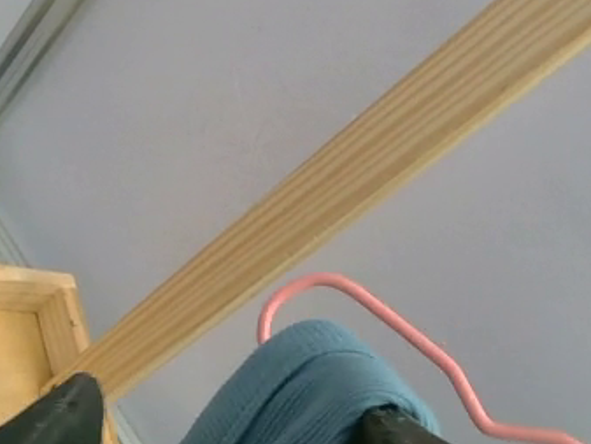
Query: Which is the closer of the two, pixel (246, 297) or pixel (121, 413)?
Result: Pixel (246, 297)
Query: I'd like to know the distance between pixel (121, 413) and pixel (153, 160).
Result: About 26.7 cm
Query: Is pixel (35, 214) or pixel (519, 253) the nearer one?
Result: Pixel (519, 253)
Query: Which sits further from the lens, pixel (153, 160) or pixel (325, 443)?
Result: Pixel (153, 160)
